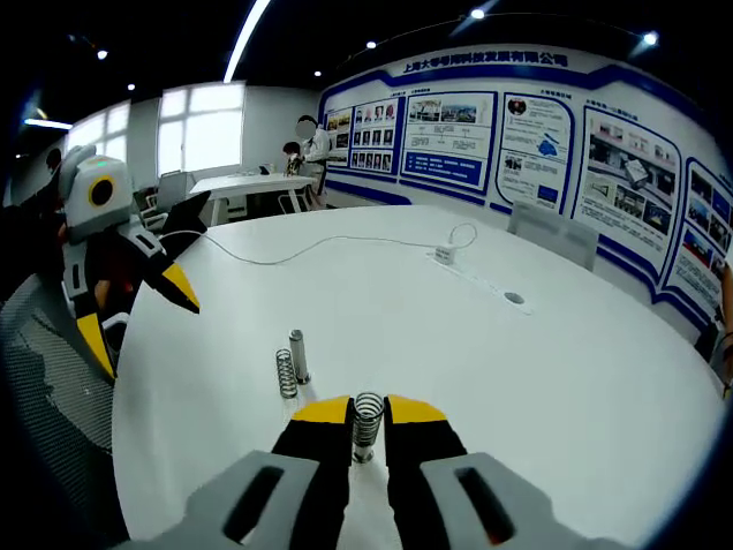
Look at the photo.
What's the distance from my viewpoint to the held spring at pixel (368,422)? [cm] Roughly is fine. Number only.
11

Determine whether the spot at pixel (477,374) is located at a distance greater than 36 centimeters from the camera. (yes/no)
no

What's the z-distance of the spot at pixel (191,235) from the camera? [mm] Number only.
514

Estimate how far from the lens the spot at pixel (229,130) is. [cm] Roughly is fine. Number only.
336

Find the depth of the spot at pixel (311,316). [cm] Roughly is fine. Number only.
30

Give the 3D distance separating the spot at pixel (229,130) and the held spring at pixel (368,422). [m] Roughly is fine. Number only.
4.94

